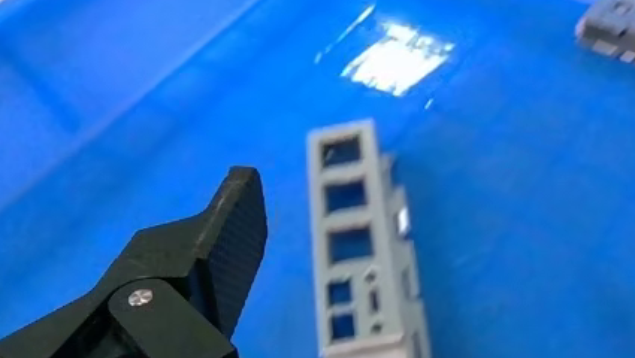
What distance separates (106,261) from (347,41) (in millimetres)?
145

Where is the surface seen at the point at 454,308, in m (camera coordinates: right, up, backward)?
(0.048, -0.045, -0.224)

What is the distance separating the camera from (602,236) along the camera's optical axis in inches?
8.85

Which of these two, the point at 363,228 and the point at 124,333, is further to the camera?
the point at 363,228

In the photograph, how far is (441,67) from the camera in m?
0.294

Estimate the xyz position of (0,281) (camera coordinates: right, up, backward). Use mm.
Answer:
(-120, -39, -278)

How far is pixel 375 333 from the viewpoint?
0.192 metres

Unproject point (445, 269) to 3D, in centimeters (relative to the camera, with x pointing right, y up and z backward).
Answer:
(4.7, -3.3, -23.3)

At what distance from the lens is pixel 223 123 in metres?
0.303

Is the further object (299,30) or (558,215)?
(299,30)

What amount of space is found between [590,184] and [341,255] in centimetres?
10.1

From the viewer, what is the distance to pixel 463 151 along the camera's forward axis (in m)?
0.262

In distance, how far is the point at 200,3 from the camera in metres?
0.331

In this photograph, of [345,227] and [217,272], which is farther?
[345,227]

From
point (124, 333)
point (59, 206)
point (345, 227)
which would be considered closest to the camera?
point (124, 333)

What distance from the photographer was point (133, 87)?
32.2 centimetres

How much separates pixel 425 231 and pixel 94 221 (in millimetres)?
136

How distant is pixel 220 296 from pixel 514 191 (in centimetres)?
14.9

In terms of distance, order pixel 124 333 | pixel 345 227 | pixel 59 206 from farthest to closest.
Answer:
pixel 59 206 > pixel 345 227 > pixel 124 333

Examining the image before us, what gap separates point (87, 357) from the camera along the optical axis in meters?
0.110

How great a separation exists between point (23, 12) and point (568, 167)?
0.224 metres

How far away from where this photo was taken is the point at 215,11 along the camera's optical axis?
0.339m

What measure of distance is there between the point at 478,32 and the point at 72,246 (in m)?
0.200
